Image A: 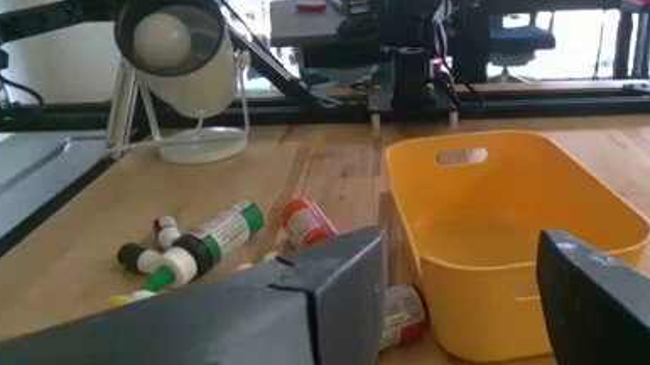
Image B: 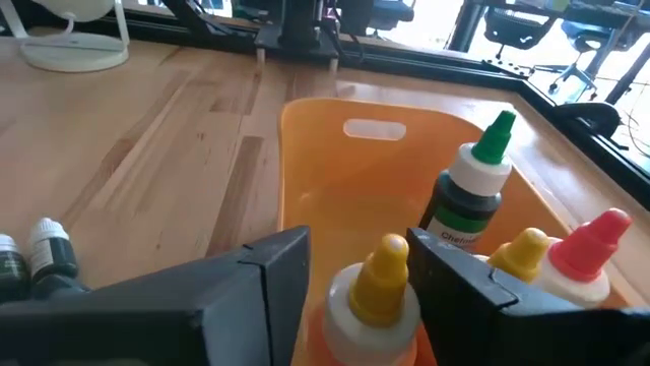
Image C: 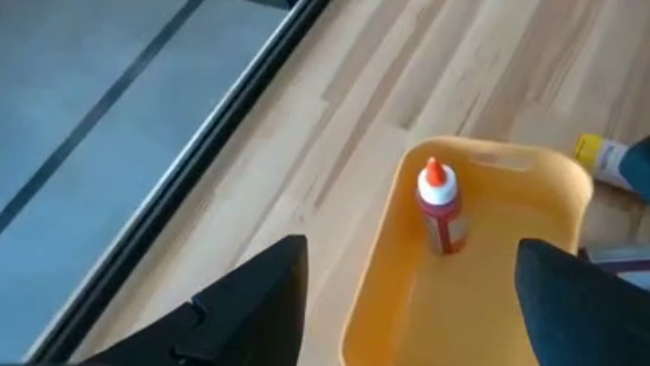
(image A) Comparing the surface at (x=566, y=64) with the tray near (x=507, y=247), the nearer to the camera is the tray near (x=507, y=247).
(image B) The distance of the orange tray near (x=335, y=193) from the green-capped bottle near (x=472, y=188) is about 12.7 cm.
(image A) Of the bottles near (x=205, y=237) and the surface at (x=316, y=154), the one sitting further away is the surface at (x=316, y=154).
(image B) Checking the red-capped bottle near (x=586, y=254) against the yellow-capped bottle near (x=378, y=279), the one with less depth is the yellow-capped bottle.
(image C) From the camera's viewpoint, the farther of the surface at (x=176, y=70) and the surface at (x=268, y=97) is the surface at (x=176, y=70).
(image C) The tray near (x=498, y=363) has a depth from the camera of 38.8 cm.
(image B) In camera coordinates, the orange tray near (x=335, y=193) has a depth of 27.1 cm.
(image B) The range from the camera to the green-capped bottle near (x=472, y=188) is 16.4 cm.
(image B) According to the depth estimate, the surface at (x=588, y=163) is 39.0 cm from the camera.
